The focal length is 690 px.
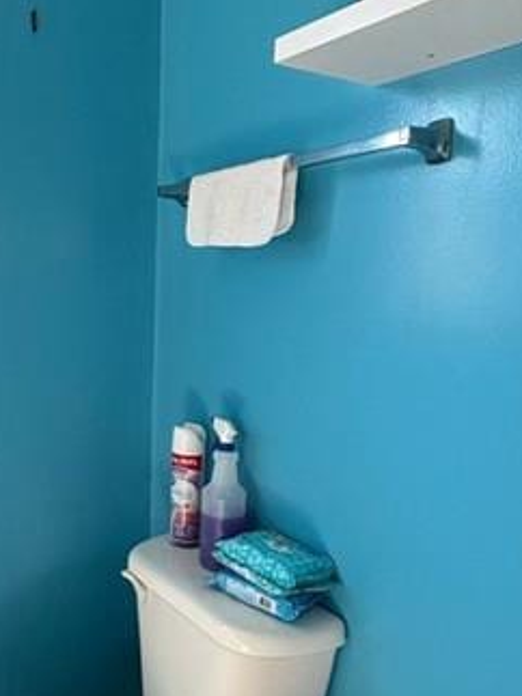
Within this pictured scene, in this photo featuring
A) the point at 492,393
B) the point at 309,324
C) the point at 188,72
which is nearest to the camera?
the point at 492,393

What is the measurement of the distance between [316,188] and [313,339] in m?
0.26

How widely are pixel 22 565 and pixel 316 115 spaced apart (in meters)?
1.12

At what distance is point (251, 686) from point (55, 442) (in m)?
0.68

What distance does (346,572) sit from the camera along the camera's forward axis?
1236 millimetres

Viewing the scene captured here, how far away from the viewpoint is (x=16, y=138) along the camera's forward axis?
1415 mm

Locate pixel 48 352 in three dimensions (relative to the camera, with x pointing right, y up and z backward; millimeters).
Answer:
(-481, -11, -1500)

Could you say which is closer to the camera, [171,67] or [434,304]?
[434,304]

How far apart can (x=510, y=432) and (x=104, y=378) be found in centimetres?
91

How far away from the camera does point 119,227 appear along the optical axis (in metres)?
1.59

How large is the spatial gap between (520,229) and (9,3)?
1078mm

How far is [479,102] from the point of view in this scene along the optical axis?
1.04 meters

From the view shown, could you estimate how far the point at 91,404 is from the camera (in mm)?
1581

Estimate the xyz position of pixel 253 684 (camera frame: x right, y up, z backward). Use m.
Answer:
(-0.02, -0.58, -1.17)

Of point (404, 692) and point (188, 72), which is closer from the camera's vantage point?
point (404, 692)

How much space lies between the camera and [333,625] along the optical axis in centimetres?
122

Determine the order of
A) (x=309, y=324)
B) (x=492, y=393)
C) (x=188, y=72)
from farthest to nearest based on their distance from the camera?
(x=188, y=72)
(x=309, y=324)
(x=492, y=393)

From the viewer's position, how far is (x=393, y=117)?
1156 millimetres

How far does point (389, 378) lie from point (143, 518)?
0.81 m

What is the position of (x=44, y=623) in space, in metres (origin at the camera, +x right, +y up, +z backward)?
(-0.52, -0.66, -1.55)

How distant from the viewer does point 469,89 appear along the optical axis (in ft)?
3.44

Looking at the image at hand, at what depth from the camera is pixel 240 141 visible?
144 centimetres
